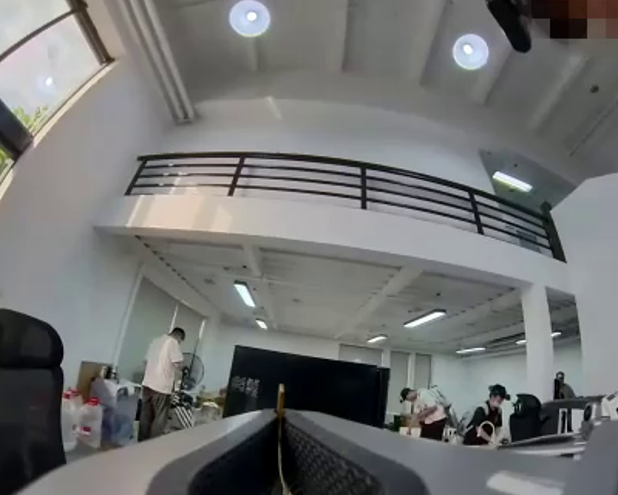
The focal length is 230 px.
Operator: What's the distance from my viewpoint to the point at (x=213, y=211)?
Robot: 229.8 centimetres.
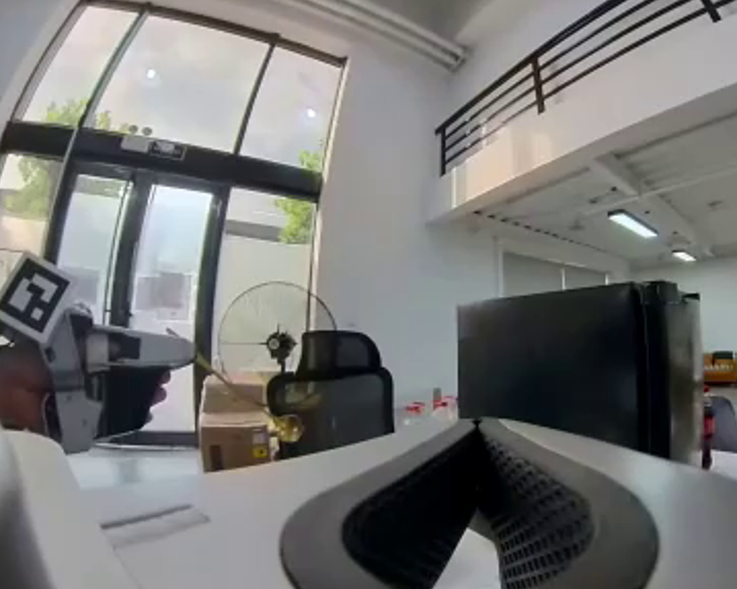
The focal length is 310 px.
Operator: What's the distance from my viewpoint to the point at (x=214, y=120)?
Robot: 301.6 centimetres.
